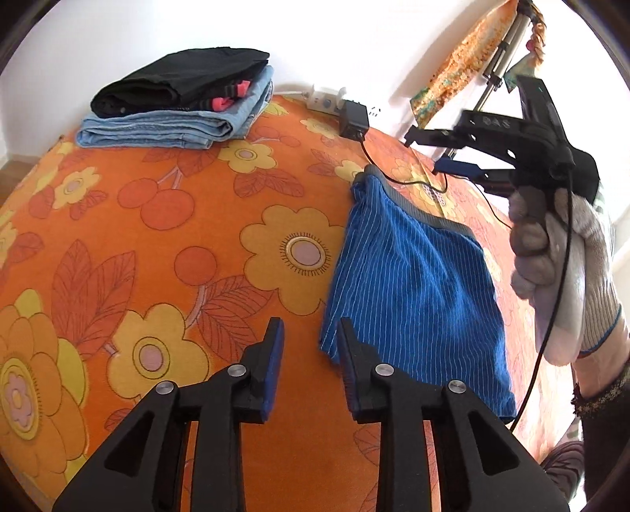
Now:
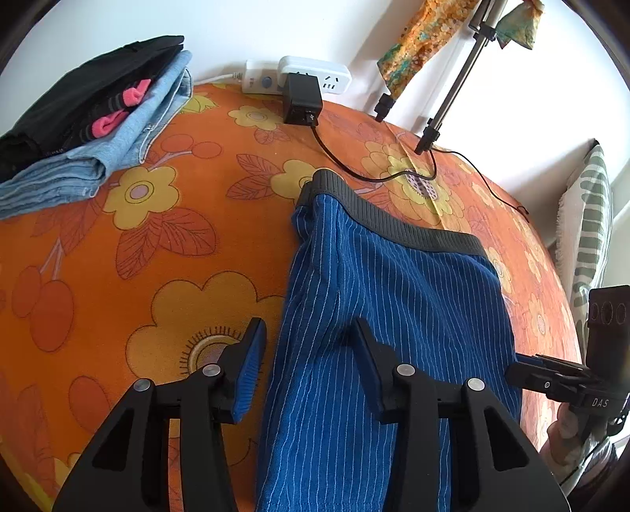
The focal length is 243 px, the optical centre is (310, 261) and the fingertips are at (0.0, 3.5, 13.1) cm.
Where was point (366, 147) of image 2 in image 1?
[396, 162]
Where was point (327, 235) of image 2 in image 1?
[376, 196]
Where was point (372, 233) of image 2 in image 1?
[398, 206]
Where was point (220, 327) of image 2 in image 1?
[307, 233]
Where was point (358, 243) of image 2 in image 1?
[391, 209]
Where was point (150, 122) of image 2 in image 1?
[253, 112]
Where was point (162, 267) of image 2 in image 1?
[268, 196]
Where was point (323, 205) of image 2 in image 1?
[372, 180]
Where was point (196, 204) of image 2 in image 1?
[288, 170]
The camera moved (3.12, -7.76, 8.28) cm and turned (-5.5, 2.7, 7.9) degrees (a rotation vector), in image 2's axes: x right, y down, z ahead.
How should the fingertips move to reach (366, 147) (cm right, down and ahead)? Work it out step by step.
Same point in image 1: (396, 162)
Lens distortion: too large to triangulate
Depth by eye ≈ 27.5 cm
Right of the camera ≈ 7.1 cm
Down from the camera ≈ -14.4 cm
From the fingertips = (right, down, depth) − fingertips = (7.1, -14.4, 27.5) − (0.0, 3.5, 13.1) = (7.1, -17.9, 14.4) cm
Between the fingers? no
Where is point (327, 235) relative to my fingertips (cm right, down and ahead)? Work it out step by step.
Same point in image 1: (376, 196)
Lens distortion: too large to triangulate
Depth by eye ≈ 13.4 cm
Right of the camera = (x − centre x) × depth ÷ focal length = (327 − 310) × 13.4 ÷ 243 = 0.9 cm
Down from the camera = (y − centre y) × depth ÷ focal length = (235 − 261) × 13.4 ÷ 243 = -1.4 cm
From the fingertips = (right, down, depth) − fingertips = (0.9, -1.4, 13.4) − (0.0, 3.5, 13.1) = (0.9, -4.9, 0.3) cm
Between the fingers? no
